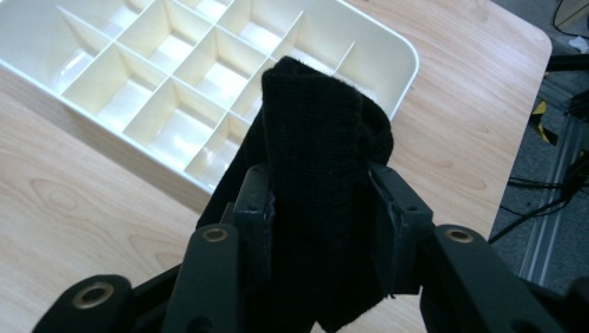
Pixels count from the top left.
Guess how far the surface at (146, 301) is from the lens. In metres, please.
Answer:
around 0.062 m
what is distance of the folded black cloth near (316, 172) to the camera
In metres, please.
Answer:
around 0.075 m
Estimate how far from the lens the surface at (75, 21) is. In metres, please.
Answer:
around 0.258 m
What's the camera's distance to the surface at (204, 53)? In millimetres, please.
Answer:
around 281 mm
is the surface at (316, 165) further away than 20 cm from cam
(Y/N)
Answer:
N
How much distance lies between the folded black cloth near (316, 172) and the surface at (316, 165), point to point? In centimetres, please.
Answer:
around 0.2 cm
